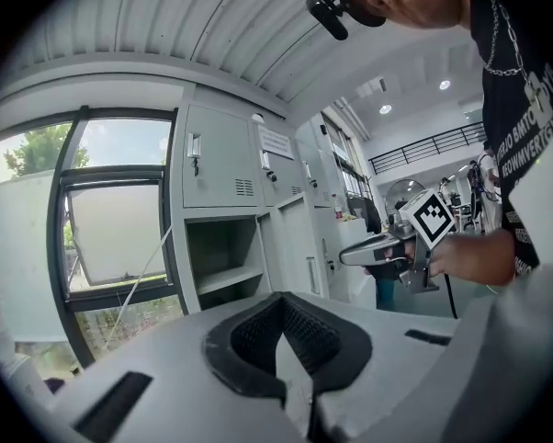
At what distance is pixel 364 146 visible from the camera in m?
5.623

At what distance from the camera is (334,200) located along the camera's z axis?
3.266 feet

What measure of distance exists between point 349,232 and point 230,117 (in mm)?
973

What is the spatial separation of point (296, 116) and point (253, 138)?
1.406 m

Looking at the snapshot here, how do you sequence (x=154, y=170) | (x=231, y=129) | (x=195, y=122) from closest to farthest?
(x=195, y=122) → (x=231, y=129) → (x=154, y=170)

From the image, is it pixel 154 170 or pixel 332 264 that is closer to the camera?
pixel 332 264

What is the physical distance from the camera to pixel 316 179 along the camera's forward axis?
32.64 inches

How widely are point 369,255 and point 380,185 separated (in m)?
7.015

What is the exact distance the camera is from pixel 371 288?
3.348 feet

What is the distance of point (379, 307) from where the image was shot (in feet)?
3.821

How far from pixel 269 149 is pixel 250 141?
0.340ft

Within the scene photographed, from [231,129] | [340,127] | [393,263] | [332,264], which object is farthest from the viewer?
[340,127]

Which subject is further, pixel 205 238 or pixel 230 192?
pixel 205 238

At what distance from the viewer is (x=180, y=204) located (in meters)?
0.348

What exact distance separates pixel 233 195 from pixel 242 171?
11.0cm

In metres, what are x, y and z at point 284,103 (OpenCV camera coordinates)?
(0.093, -1.528, 1.482)

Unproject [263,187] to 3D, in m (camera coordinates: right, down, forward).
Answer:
(-0.054, -0.140, 0.554)

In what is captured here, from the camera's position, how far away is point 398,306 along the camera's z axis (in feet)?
3.474

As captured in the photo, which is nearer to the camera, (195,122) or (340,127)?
(195,122)

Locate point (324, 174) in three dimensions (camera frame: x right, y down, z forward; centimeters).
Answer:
(33.7, -33.5, 91.9)

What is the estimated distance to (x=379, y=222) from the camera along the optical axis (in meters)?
2.247

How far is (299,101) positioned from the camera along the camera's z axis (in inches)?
57.37

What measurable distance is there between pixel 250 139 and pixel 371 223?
7.970ft
